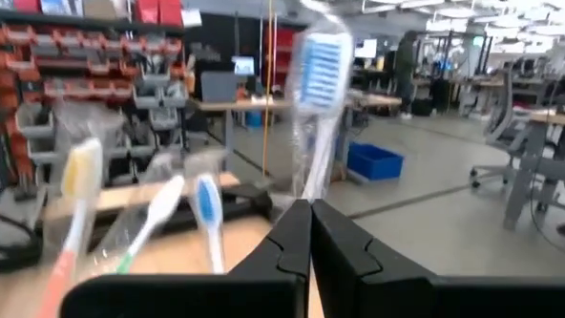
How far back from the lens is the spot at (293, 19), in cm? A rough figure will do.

481 centimetres.

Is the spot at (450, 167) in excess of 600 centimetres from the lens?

Nope.

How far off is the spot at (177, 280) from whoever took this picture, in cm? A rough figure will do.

3 centimetres.

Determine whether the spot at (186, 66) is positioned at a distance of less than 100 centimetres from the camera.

Nope.

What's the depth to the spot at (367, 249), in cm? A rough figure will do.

7 centimetres.

